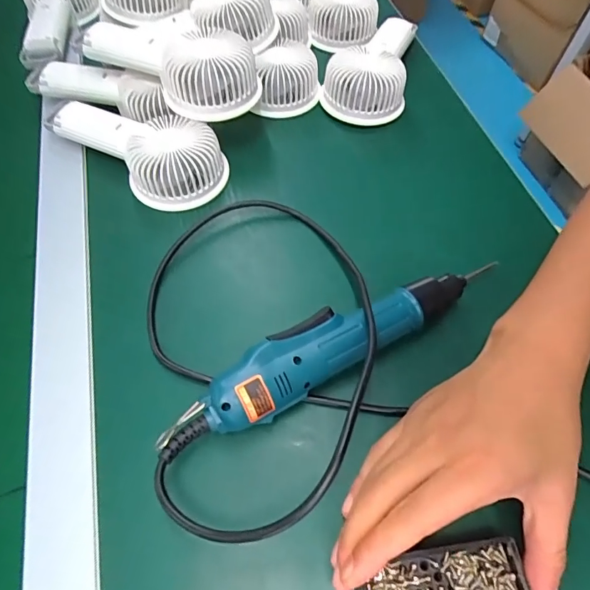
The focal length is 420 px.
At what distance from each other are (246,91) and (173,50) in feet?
0.239

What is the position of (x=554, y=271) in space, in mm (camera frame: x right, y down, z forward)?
(184, -16, 300)

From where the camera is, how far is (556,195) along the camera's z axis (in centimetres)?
128.6

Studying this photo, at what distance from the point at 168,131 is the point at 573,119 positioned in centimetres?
130.4

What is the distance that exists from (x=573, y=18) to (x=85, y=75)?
1.892 meters

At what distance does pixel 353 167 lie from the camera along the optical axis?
0.450 m

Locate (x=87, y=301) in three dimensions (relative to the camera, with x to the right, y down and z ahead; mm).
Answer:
(-163, 5, 333)

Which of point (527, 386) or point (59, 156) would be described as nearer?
point (527, 386)

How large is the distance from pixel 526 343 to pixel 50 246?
0.376 metres

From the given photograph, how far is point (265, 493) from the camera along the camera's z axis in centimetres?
27.1

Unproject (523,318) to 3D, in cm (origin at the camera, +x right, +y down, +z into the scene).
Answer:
(14.7, 1.5, 27.3)

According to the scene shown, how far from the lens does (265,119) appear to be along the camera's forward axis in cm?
43.8

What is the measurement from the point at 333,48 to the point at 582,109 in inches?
42.23

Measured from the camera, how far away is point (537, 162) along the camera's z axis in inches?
51.86

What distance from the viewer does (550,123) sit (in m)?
1.253

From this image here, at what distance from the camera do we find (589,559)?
255 mm

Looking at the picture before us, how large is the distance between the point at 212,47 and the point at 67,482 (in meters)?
0.356

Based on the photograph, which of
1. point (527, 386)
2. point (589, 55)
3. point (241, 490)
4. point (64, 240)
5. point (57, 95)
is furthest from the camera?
point (589, 55)

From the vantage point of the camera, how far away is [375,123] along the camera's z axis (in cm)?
43.3

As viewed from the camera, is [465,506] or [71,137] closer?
[465,506]

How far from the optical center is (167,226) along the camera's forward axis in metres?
0.376

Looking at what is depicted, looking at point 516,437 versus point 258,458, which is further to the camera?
point 258,458

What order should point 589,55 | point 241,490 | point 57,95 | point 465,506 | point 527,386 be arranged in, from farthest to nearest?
point 589,55, point 57,95, point 241,490, point 527,386, point 465,506
